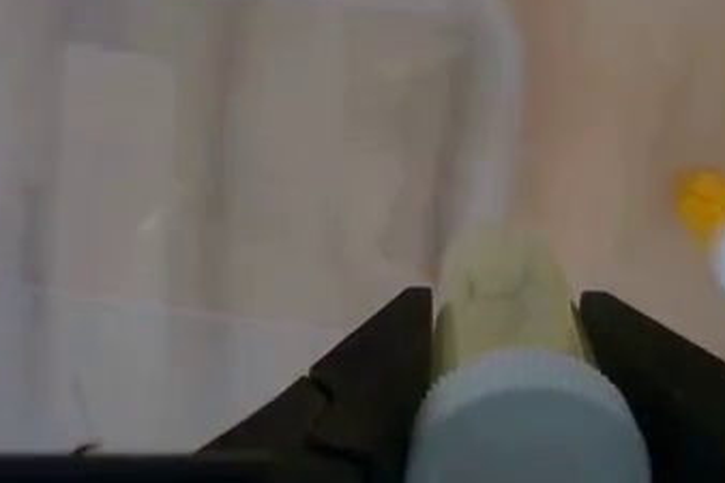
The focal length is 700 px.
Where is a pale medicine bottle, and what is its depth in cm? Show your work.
Location: (515, 398)
Opposite edges: (427, 393), (637, 428)
Apparent size = √((637 - 427)² + (428 - 393)²) = 213 px
True size ≈ 2.2 cm
Depth = focal length · true size / apparent size = 700 · 2.2 / 213 = 7.2 cm
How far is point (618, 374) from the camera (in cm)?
8.4
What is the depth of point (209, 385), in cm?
26.2
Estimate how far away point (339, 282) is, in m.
0.25
